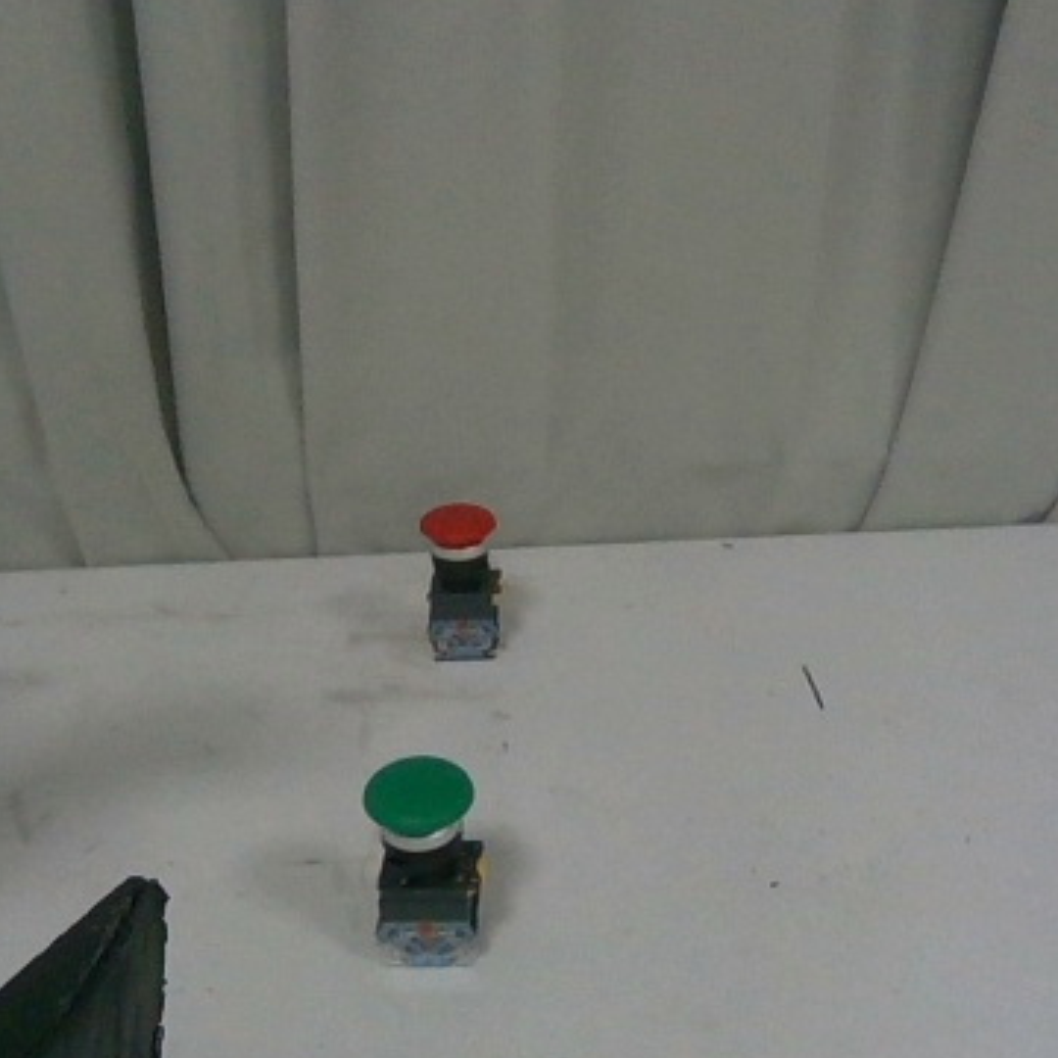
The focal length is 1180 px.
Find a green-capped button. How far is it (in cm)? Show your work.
Position in the image: (421, 797)
Edge pixels: (365, 796), (471, 796)
Size in pixels = 471 - 365 = 106 px
True size ~ 3.6 cm
Distance from the camera = focal length * true size / size in pixels = 1180 * 3.6 / 106 = 40.1 cm
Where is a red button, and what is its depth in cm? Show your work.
Position in the image: (459, 524)
Edge pixels: (421, 527), (495, 527)
Size in pixels = 495 - 421 = 74 px
True size ~ 3.7 cm
Distance from the camera = focal length * true size / size in pixels = 1180 * 3.7 / 74 = 59.0 cm
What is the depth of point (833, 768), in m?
0.530
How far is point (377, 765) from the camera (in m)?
0.541
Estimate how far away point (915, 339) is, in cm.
65.0
